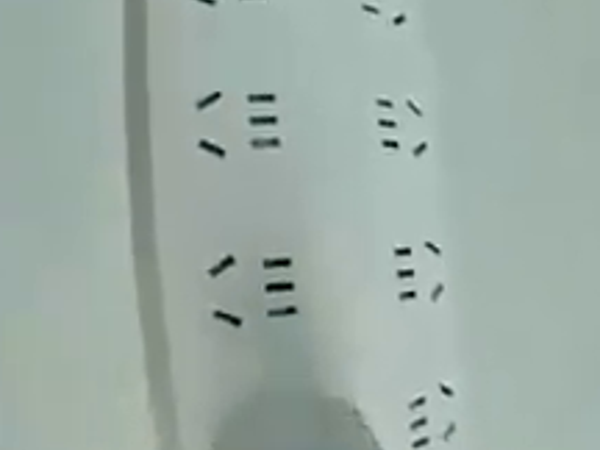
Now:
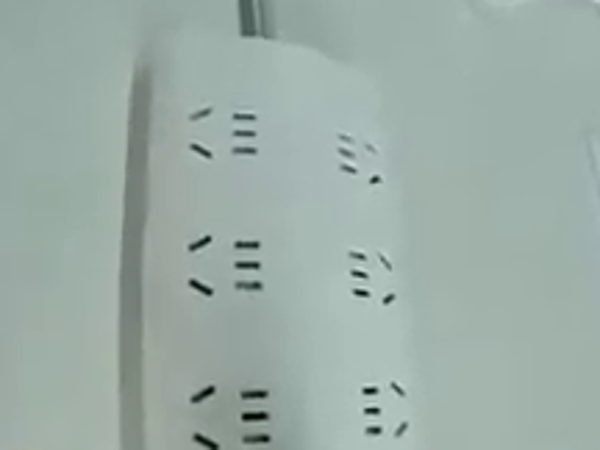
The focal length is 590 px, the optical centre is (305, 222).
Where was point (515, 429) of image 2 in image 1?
[554, 286]
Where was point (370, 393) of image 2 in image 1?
[403, 253]
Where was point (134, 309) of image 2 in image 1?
[144, 178]
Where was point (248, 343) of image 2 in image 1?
[267, 206]
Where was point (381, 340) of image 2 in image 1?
[413, 194]
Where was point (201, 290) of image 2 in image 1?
[213, 151]
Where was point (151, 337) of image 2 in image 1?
[162, 208]
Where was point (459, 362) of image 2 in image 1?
[496, 215]
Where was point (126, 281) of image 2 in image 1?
[133, 149]
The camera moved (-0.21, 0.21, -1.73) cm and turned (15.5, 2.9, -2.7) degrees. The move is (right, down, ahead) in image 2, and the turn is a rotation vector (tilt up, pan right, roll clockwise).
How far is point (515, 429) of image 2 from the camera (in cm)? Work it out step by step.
Match in image 1: (554, 286)
Lens distortion: too large to triangulate
Depth ~ 24.7 cm
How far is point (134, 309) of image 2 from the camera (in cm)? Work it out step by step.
Match in image 1: (144, 178)
Lens distortion: too large to triangulate
Depth ~ 18.6 cm
